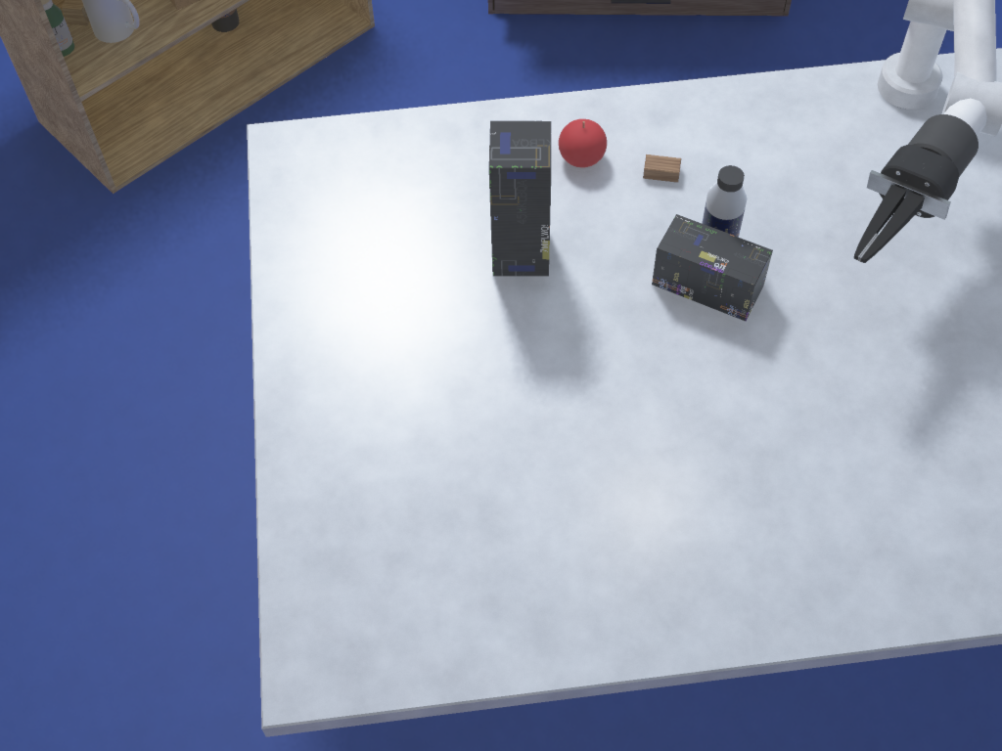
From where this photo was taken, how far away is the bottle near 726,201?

Roughly 152 centimetres.

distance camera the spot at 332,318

Roughly 157 centimetres.

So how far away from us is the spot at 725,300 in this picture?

Around 154 centimetres.

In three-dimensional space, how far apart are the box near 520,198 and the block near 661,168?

My estimate is 27 centimetres.

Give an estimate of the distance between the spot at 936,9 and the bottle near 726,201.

roughly 38 centimetres

